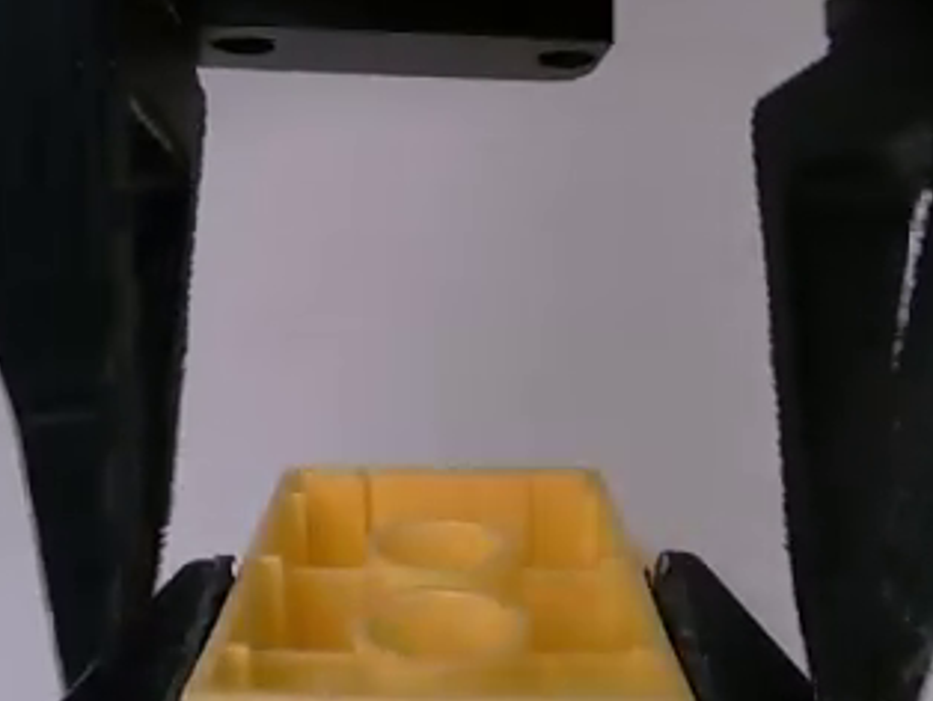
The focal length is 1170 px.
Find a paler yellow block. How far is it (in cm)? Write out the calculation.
Position in the image: (438, 681)
Edges: (197, 669), (678, 669)
Size in pixels = 678 - 197 = 481 px
Physical size ≈ 3.2 cm
Distance from the camera = focal length × physical size / size in pixels = 1170 × 3.2 / 481 = 7.8 cm
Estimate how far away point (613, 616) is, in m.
0.090
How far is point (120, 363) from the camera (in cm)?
10.0
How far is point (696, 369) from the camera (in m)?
0.299
